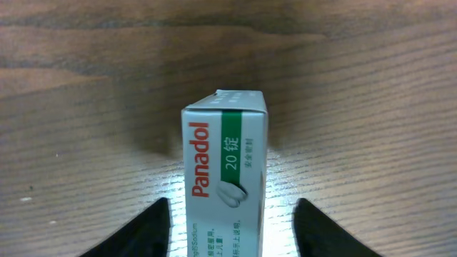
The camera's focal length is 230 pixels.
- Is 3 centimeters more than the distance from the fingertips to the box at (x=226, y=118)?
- nope
